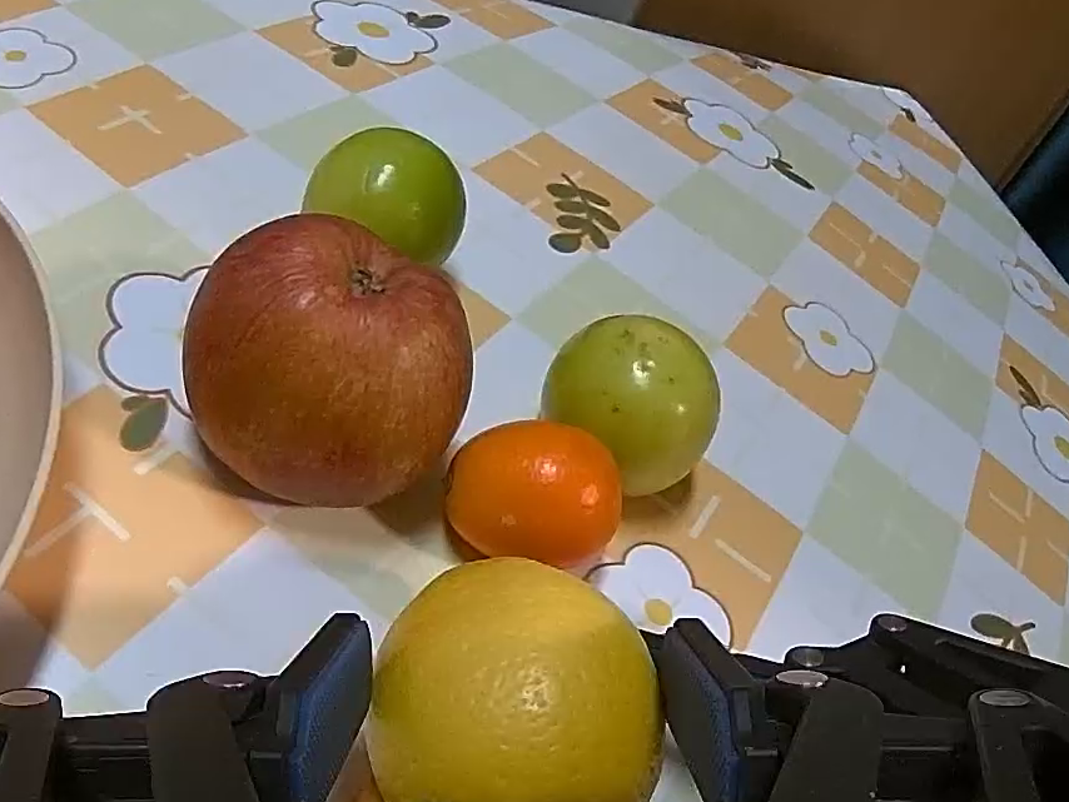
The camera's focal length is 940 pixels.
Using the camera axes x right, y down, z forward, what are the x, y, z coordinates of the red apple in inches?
-1.4, -0.4, 7.2
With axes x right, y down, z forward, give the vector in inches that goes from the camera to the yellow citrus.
0.0, 1.7, 5.5
